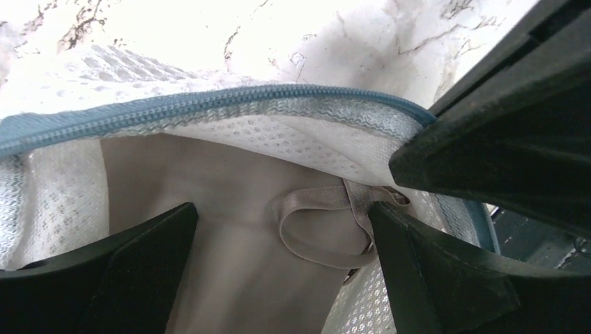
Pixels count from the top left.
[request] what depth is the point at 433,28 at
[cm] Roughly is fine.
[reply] Around 17 cm.
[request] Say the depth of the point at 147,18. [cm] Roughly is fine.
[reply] Around 16 cm.
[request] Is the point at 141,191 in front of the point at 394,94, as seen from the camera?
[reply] Yep.
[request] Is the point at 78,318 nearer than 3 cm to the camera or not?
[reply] Nope.
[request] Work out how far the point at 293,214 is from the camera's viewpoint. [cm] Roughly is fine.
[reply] Around 16 cm.
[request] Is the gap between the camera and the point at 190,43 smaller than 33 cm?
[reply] Yep.
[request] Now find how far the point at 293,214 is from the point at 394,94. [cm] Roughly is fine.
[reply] Around 9 cm.
